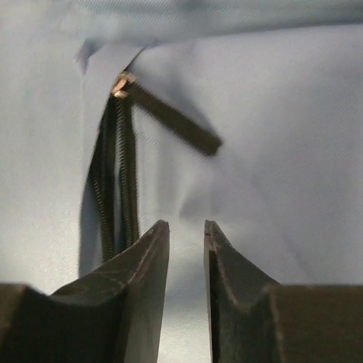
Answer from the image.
Query: Measure the sideways offset of the zipper teeth seen at (x=123, y=169) from the jaws. Report lengths in centimeters.
Result: left 3 cm
